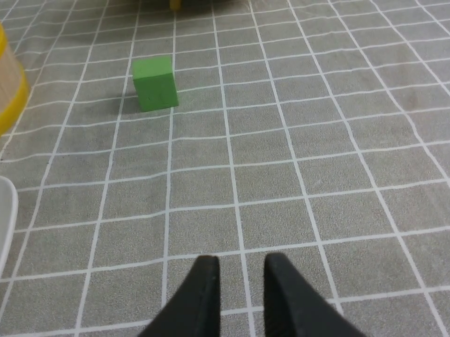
| grip width for the green cube | 35 millimetres. |
